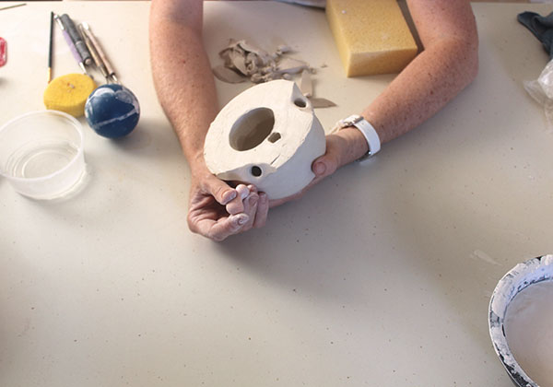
Is point (332, 143) more in the foreground than point (277, 60)?
Yep.
camera-to-pottery tool near (50, 47) minus camera-to-clay form near (266, 139)? No need to be exact. Answer in a sentence.
Depth difference is 25 cm.
What distance is the small round sponge near (69, 93) from the camera at? No need to be exact. Answer in a sentence.
The camera is 106 cm from the small round sponge near (69, 93).
Depth of the blue ball near (112, 111) from the viewer? No need to be exact. Answer in a sentence.
It's about 99 cm away.
how far away is the metal tool near (100, 52) from the camera in this shot
No need to be exact. Tell me briefly.
112 cm, roughly.
Need depth of point (448, 208) from the camera. No need to be exact. Tell me briefly.
99 cm.
What is the depth value of point (545, 208)? No need to be exact. Answer in a sentence.
The camera is 99 cm from point (545, 208).
